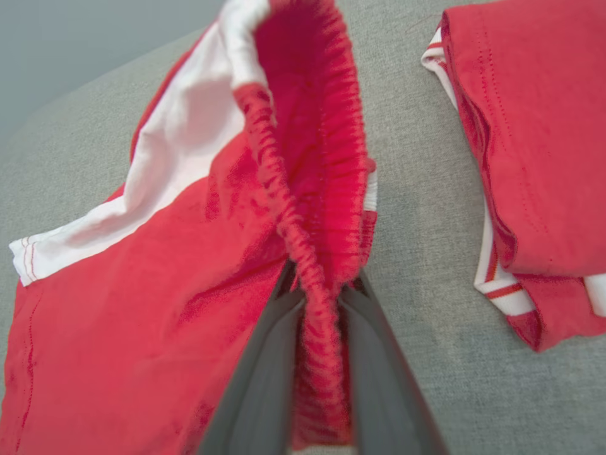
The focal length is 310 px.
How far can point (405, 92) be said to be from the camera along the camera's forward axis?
0.182 meters

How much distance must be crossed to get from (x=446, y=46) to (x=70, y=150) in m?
0.325

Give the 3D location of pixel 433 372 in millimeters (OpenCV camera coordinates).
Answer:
(59, 66, 139)

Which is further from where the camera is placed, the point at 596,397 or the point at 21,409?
the point at 21,409

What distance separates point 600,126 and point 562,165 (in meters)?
0.023

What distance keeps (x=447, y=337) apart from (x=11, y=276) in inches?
13.82

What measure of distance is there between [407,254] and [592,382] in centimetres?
8.9

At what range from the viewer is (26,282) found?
0.247m

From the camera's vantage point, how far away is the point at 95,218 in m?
0.218

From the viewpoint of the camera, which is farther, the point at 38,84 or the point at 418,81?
the point at 38,84

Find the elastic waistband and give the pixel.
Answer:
(316,303)

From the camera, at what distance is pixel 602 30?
0.127m

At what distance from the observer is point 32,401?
216mm

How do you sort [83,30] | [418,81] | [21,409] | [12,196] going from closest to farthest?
1. [418,81]
2. [21,409]
3. [12,196]
4. [83,30]

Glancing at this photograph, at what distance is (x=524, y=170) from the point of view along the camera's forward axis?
123mm

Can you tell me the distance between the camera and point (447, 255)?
149 mm

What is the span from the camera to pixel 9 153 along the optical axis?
0.348m

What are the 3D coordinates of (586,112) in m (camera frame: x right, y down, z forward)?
(0.118, -0.048, 0.122)
